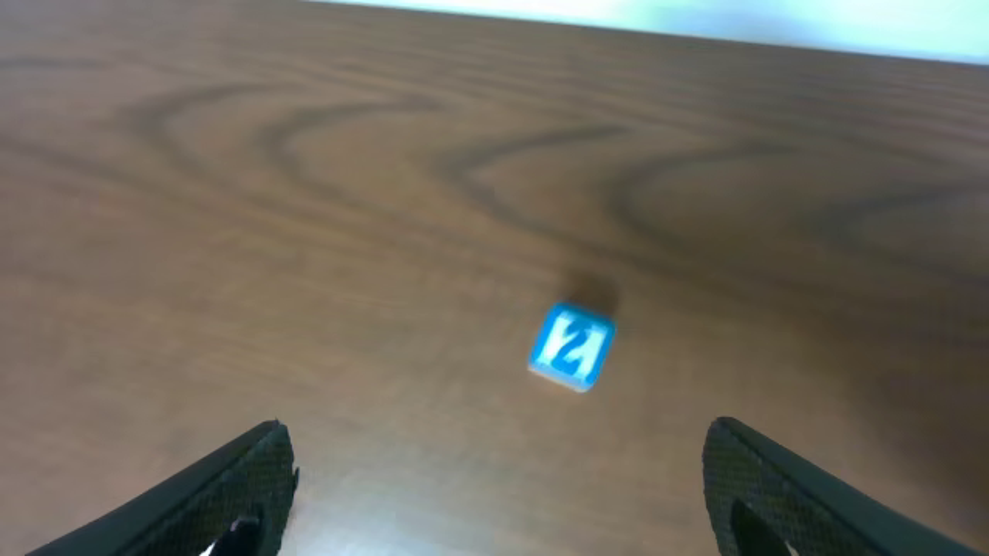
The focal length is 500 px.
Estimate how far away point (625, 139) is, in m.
0.278
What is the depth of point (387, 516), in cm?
24.0
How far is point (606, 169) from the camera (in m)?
0.274
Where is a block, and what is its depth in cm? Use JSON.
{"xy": [567, 355], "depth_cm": 22.1}
